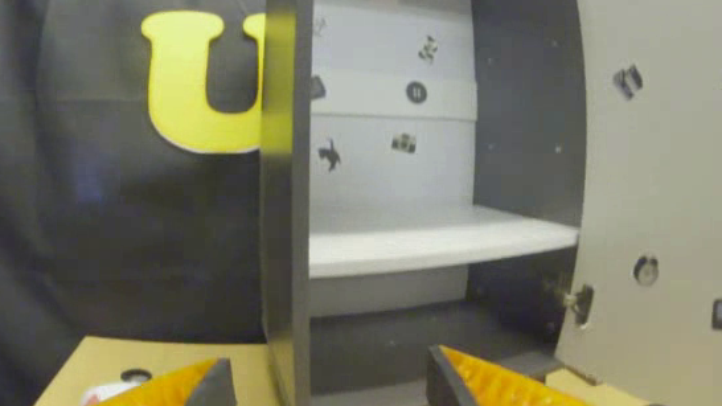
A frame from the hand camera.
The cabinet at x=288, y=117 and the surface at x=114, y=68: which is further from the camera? surface at x=114, y=68
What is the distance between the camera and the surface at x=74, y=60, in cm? 66.6
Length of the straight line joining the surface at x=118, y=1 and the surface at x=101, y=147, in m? 0.357
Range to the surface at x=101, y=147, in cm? 71.0
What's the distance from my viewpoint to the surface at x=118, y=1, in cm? 68.4
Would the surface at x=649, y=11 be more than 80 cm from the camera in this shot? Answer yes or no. No.
